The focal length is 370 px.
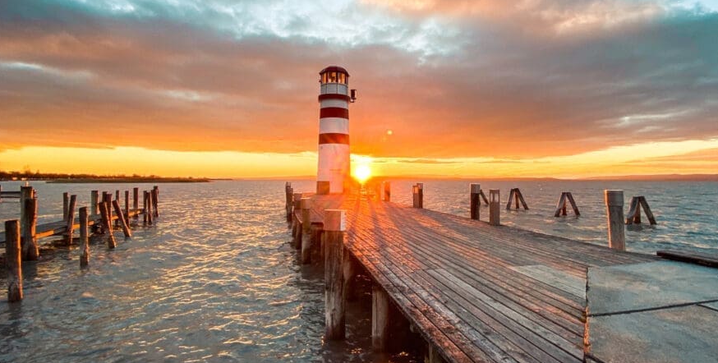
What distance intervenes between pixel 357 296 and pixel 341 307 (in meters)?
2.80

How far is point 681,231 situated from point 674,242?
521cm

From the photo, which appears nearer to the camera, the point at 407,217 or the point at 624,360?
the point at 624,360

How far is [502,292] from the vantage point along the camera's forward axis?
4612mm

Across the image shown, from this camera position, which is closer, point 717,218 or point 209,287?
point 209,287

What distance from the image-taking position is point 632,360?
2.62 meters

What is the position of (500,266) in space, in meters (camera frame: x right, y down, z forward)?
(2.28, 1.37, 5.98)

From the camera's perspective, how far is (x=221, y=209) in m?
37.3

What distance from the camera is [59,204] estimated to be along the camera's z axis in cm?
4119

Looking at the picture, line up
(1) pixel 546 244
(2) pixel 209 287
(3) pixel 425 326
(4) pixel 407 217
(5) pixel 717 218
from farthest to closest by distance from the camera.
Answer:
(5) pixel 717 218
(4) pixel 407 217
(2) pixel 209 287
(1) pixel 546 244
(3) pixel 425 326

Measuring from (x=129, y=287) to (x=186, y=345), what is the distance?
4.89 meters

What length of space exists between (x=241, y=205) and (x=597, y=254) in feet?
131

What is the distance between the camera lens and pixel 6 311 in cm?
857

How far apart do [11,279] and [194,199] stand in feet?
148

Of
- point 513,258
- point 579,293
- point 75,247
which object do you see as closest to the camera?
point 579,293

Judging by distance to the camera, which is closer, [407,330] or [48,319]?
[407,330]

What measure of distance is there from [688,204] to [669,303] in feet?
172

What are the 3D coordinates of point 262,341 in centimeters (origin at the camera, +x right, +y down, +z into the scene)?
(-181, 299, 703)

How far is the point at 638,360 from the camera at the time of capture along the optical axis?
2.60m

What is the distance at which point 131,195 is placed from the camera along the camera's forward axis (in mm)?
78725

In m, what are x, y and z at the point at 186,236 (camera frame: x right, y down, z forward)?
(-8.93, 2.87, 19.28)

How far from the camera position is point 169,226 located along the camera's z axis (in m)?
23.4

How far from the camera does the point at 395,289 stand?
5.02 meters
